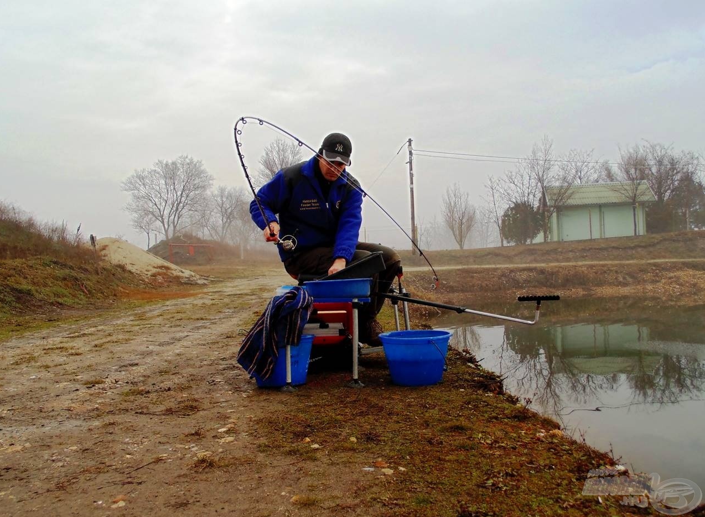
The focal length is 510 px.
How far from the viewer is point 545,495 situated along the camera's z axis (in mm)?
2072

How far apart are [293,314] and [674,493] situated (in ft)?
8.09

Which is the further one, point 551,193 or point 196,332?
point 551,193

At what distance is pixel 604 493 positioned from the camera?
2129mm

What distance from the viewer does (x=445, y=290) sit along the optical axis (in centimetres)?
1886

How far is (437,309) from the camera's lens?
529 inches

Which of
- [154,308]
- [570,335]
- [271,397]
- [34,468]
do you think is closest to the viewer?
[34,468]

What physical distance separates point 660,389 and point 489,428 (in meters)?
3.19

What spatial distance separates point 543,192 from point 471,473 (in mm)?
37147

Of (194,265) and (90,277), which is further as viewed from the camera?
(194,265)

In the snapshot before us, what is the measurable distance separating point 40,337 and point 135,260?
15484 millimetres

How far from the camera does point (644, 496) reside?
215 centimetres

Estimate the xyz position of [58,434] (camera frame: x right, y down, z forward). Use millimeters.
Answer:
(-1681, 1009, 2921)

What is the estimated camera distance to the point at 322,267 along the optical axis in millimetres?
4449

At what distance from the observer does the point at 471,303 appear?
1521 cm

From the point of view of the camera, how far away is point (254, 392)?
3.84 meters

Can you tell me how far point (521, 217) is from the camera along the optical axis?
3886 centimetres

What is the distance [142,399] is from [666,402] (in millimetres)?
4469

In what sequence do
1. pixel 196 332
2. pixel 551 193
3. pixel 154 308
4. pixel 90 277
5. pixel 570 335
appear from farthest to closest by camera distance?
1. pixel 551 193
2. pixel 90 277
3. pixel 154 308
4. pixel 570 335
5. pixel 196 332

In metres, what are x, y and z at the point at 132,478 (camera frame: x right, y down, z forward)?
(-0.99, 1.00, 2.31)

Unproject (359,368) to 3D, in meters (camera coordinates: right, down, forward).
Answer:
(0.06, 1.00, 4.63)

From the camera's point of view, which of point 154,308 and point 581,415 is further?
point 154,308

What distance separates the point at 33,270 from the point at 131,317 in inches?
202
